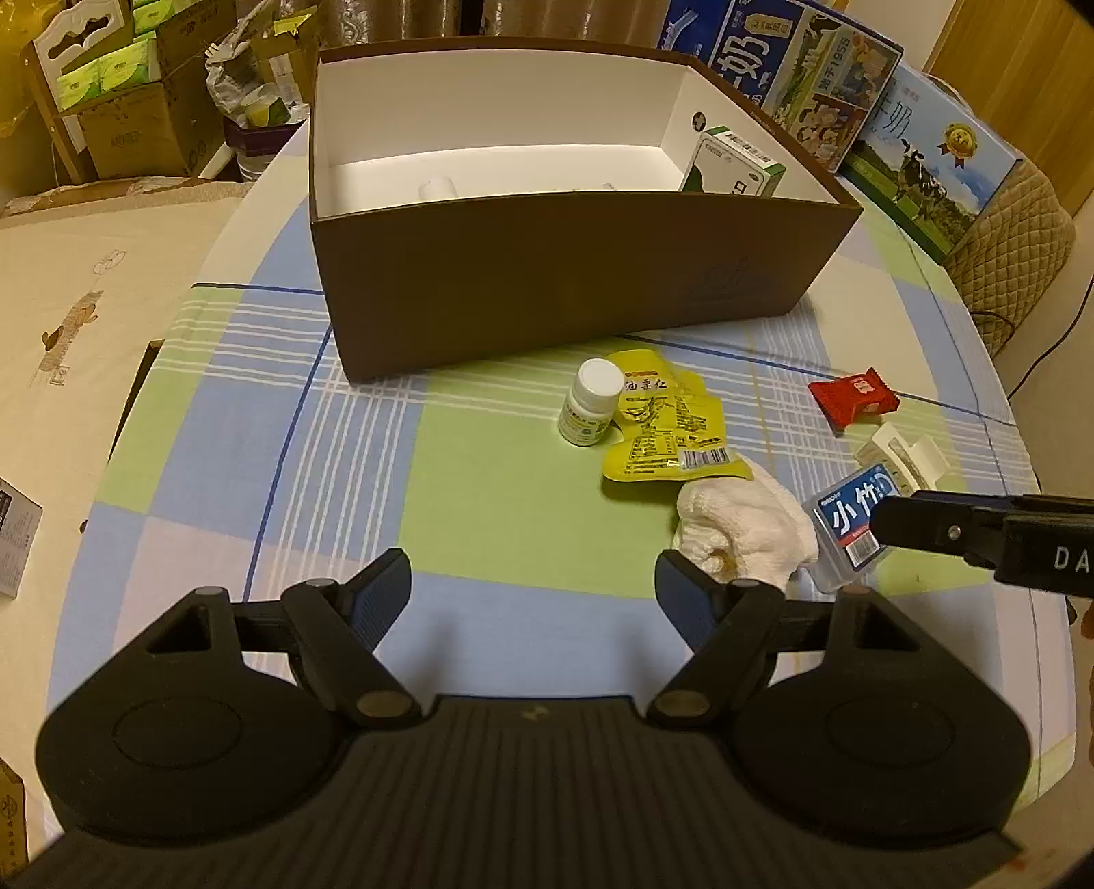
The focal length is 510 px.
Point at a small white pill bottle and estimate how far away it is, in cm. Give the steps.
Location: (598, 381)
Opposite edges: (568, 393), (613, 411)
Size in the image = √((613 − 568)² + (411 − 393)²) = 48 px
Actual size ≈ 2.5 cm
Distance from the camera = focal length × actual size ÷ size in the image = 510 × 2.5 ÷ 48 = 26.6 cm
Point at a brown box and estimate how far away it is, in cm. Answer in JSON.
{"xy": [567, 232], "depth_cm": 23.2}
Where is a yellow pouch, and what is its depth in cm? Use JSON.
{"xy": [666, 415], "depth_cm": 27.9}
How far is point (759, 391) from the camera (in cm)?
33.1
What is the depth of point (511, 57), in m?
0.342
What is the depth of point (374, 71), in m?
0.317
